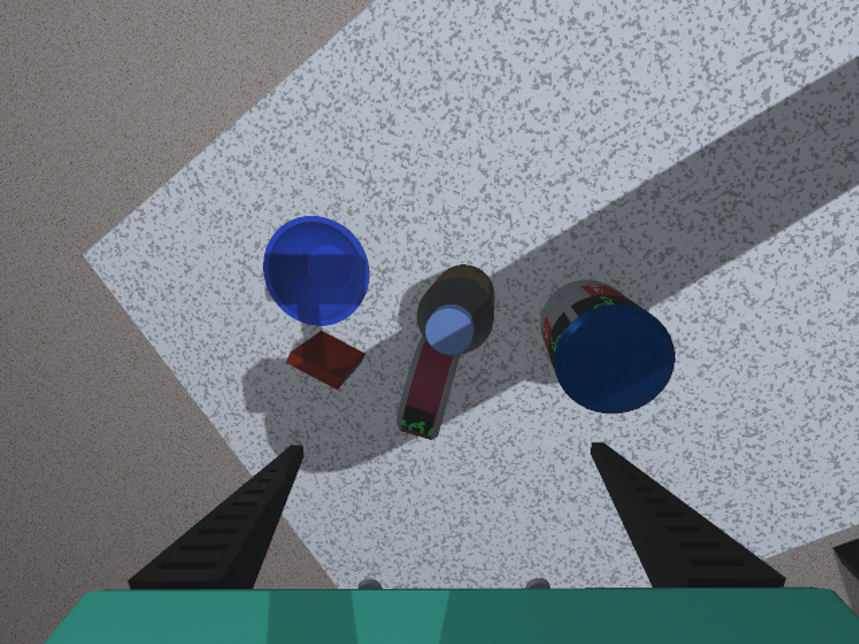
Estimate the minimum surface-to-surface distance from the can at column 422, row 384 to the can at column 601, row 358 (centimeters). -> 7
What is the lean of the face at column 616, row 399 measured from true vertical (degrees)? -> 90
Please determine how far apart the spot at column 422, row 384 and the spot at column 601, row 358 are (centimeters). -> 13
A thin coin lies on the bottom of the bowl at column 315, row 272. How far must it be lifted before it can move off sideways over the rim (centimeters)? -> 3
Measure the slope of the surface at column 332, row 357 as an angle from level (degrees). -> 90
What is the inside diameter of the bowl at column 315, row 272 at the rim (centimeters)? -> 8
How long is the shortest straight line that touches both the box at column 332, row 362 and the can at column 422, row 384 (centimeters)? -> 5
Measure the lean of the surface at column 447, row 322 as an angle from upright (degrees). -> 90
